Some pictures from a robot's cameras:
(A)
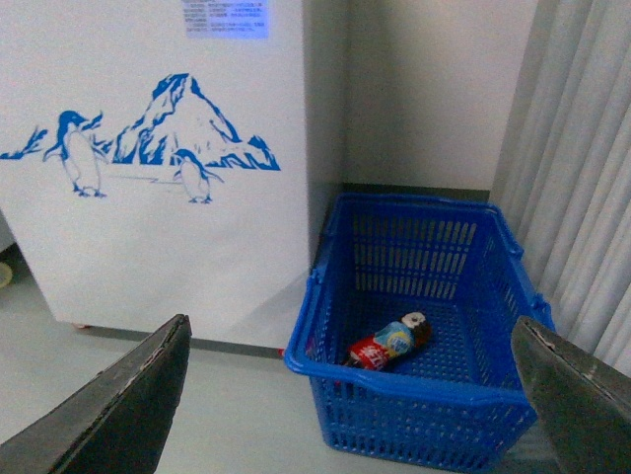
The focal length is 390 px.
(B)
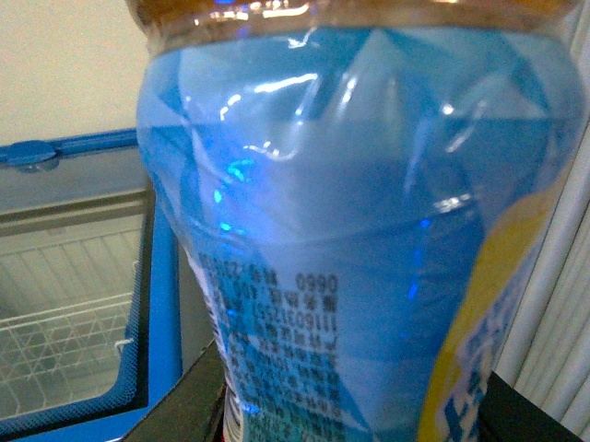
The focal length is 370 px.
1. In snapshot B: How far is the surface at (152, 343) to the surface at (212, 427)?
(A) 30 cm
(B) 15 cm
(A)
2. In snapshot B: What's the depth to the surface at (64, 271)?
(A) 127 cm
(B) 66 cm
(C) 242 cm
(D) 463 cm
(B)
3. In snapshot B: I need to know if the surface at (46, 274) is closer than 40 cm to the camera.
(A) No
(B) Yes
(A)
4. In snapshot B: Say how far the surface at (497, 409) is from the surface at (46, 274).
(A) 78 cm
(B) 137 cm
(A)
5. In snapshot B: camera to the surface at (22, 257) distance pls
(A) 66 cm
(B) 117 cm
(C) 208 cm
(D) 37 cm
(A)
